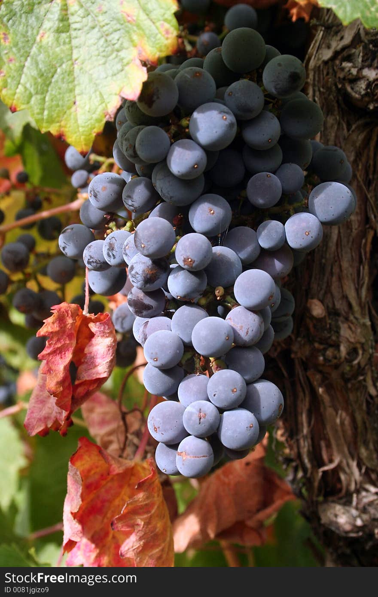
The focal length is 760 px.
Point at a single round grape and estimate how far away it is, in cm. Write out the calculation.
Pixel: (176, 186)
Endpoints: (152, 176), (199, 196)
Apparent size = sqrt((199 - 152)**2 + (196 - 176)**2) = 51 px
True size ~ 1.8 cm
Depth = focal length * true size / apparent size = 760 * 1.8 / 51 = 26.8 cm
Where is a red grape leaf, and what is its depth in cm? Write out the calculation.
Pixel: (59, 357)
Endpoints: (44, 434), (91, 315)
Apparent size = sqrt((91 - 44)**2 + (434 - 315)**2) = 128 px
True size ~ 5.3 cm
Depth = focal length * true size / apparent size = 760 * 5.3 / 128 = 31.5 cm
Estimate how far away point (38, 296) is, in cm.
39.1
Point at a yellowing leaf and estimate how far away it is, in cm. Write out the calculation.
Pixel: (114, 511)
Endpoints: (80, 440), (144, 565)
Apparent size = sqrt((144 - 80)**2 + (565 - 440)**2) = 140 px
True size ~ 6.1 cm
Depth = focal length * true size / apparent size = 760 * 6.1 / 140 = 33.1 cm
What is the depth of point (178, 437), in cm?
26.2
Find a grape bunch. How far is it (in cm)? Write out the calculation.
Pixel: (209, 236)
Endpoints: (184, 473), (238, 7)
Apparent size = sqrt((238 - 184)**2 + (473 - 7)**2) = 469 px
True size ~ 16.5 cm
Depth = focal length * true size / apparent size = 760 * 16.5 / 469 = 26.7 cm
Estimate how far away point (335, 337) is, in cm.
33.3
